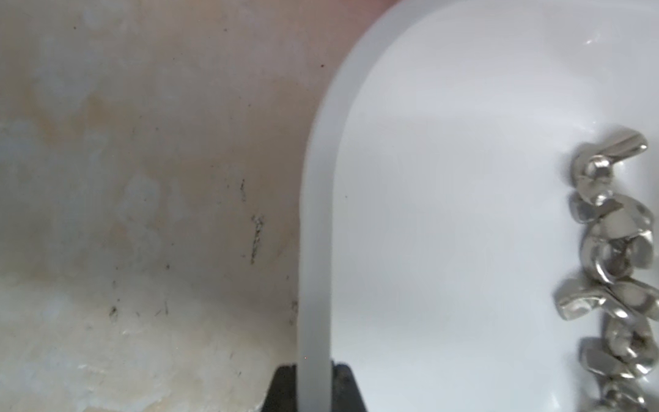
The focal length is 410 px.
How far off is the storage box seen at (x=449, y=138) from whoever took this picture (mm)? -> It's about 158 mm away.
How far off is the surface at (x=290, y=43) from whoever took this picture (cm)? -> It's about 15.5 cm away.
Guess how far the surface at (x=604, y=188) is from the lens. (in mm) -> Approximately 164 mm.
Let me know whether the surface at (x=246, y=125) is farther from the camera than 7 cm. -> Yes
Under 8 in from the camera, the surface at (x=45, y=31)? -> Yes
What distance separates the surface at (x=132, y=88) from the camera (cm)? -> Roughly 14.7 cm.
